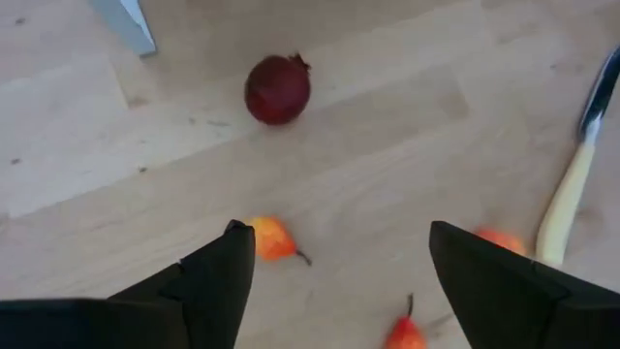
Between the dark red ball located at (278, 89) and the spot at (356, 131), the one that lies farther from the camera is the spot at (356, 131).
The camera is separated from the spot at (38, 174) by 0.217 meters.
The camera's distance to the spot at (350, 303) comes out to 0.237 meters.
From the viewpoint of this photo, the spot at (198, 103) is 0.235 meters away.
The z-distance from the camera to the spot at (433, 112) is 0.258 meters.
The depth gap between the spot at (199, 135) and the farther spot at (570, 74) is 0.044 meters.
